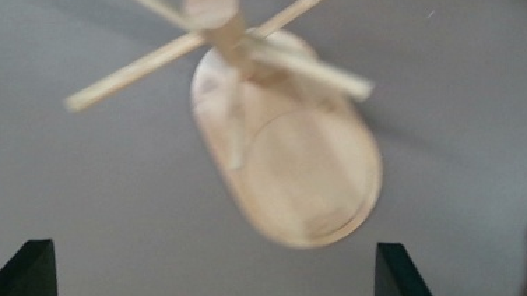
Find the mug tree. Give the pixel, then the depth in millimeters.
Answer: x=273, y=119, 519 millimeters
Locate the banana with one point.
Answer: The camera can't see the banana from here.
